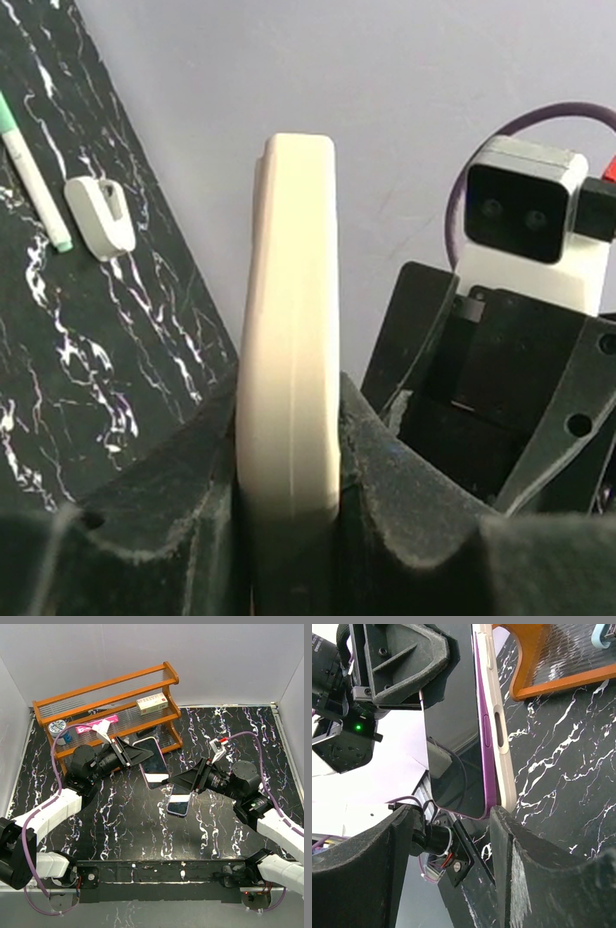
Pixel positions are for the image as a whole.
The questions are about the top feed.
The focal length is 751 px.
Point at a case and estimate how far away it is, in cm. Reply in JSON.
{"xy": [291, 271], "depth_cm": 10.1}
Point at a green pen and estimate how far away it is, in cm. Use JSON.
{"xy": [28, 170], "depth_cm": 53.2}
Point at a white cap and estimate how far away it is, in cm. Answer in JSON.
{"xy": [101, 215], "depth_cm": 57.3}
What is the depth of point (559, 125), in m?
0.687
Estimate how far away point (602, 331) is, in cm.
26.3
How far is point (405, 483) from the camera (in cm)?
8.8
